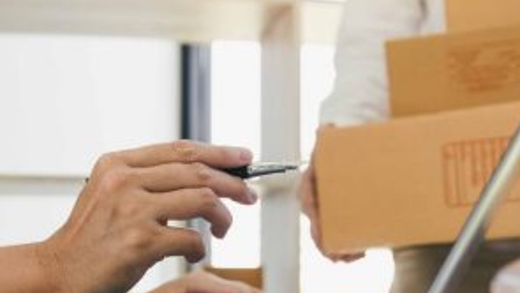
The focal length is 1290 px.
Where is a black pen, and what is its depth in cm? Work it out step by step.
Pixel: (260, 170)
Opposite edges: (221, 170), (300, 165)
Span in pixels = sqrt((300 - 221)^2 + (170 - 165)^2) = 79 px
Real span: about 4.8 cm
Distance from the camera = focal length * real span / span in pixels = 1290 * 4.8 / 79 = 78.4 cm
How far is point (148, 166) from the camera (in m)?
0.779
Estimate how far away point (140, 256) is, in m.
0.762
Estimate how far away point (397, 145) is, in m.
1.099
